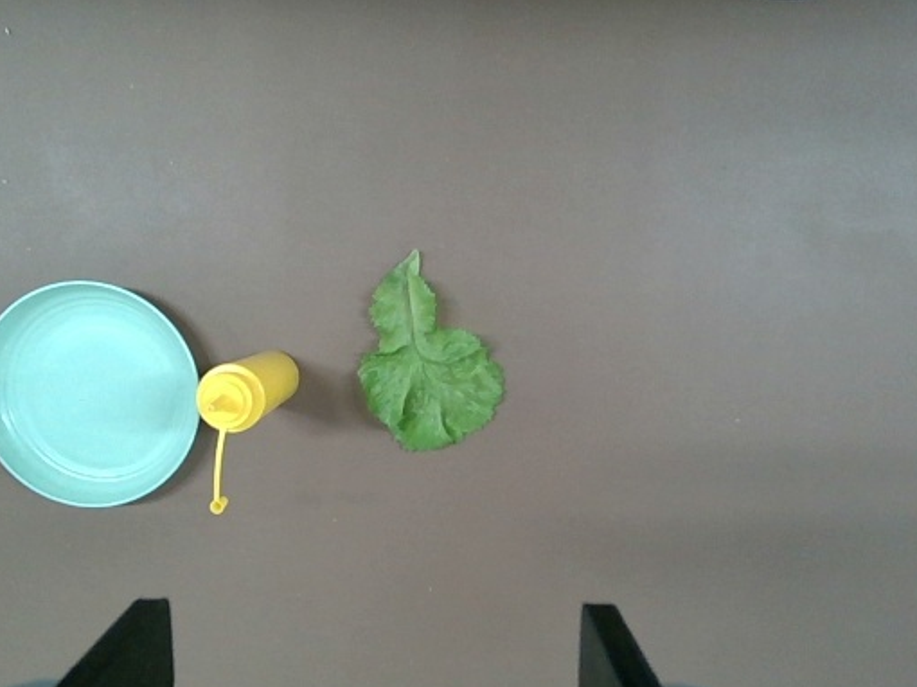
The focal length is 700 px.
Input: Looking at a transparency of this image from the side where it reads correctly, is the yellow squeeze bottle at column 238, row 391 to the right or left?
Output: left
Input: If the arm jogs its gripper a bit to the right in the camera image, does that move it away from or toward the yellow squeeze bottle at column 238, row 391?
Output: away from
